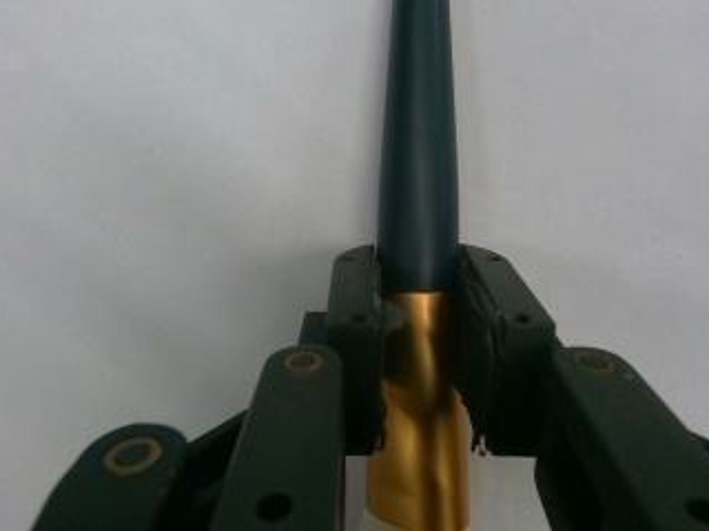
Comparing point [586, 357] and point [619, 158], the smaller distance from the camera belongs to point [586, 357].
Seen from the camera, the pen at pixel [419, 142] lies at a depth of 3 inches.
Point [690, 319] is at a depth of 4 inches.
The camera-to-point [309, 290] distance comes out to 4 inches.
